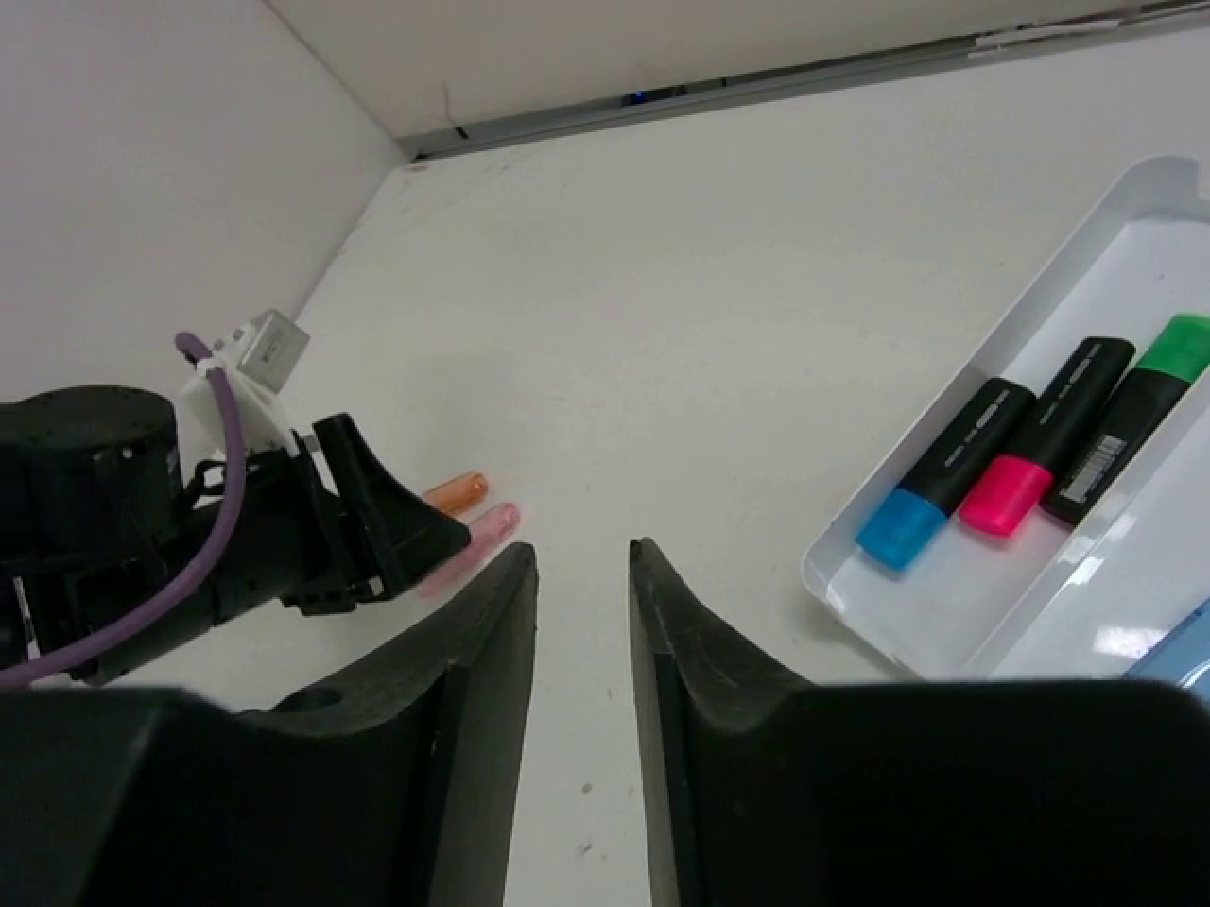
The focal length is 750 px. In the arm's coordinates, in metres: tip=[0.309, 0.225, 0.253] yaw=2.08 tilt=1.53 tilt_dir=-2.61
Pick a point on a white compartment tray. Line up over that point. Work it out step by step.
White compartment tray: at (830, 567)
Spot straight below the gripper: (865, 792)
Error right in the picture ≈ 0.007 m (measured parallel to the ground, though from here the point appears left of the landing spot)
Error up in the picture ≈ 0.095 m
Picture right, in the arm's axes = (cos(yaw), sin(yaw)) = (cos(2.08), sin(2.08)) = (-0.487, 0.873)
Picture up, in the arm's axes = (-sin(yaw), cos(yaw)) = (-0.873, -0.487)
Move = error right × picture right + error up × picture up = 0.007 × (-0.487, 0.873) + 0.095 × (-0.873, -0.487) = (-0.086, -0.040) m
New position = tip + move = (0.309, 0.225) + (-0.086, -0.040) = (0.223, 0.185) m
Distance to move = √((-0.086)² + (-0.040)²) = 0.095 m
Lined up to begin with (within 0.02 m)? 0.095 ≥ 0.02, so no
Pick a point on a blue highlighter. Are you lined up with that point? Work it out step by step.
Blue highlighter: at (940, 496)
Spot straight below the gripper: (865, 792)
Error right in the picture ≈ 0.063 m
Error up in the picture ≈ 0.113 m
Picture right, in the arm's axes = (cos(yaw), sin(yaw)) = (cos(2.08), sin(2.08)) = (-0.487, 0.873)
Picture up, in the arm's axes = (-sin(yaw), cos(yaw)) = (-0.873, -0.487)
Move = error right × picture right + error up × picture up = 0.063 × (-0.487, 0.873) + 0.113 × (-0.873, -0.487) = (-0.129, 0.000) m
New position = tip + move = (0.309, 0.225) + (-0.129, 0.000) = (0.180, 0.225) m
Distance to move = √((-0.129)² + 0.000²) = 0.129 m
Lined up (within 0.02 m)? 0.129 ≥ 0.02, so no
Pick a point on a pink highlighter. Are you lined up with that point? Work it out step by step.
Pink highlighter: at (1052, 454)
Spot straight below the gripper: (865, 792)
Error right in the picture ≈ 0.110 m
Error up in the picture ≈ 0.117 m
Picture right, in the arm's axes = (cos(yaw), sin(yaw)) = (cos(2.08), sin(2.08)) = (-0.487, 0.873)
Picture up, in the arm's axes = (-sin(yaw), cos(yaw)) = (-0.873, -0.487)
Move = error right × picture right + error up × picture up = 0.110 × (-0.487, 0.873) + 0.117 × (-0.873, -0.487) = (-0.156, 0.039) m
New position = tip + move = (0.309, 0.225) + (-0.156, 0.039) = (0.153, 0.264) m
Distance to move = √((-0.156)² + 0.039²) = 0.161 m
Lined up (within 0.02 m)? 0.161 ≥ 0.02, so no
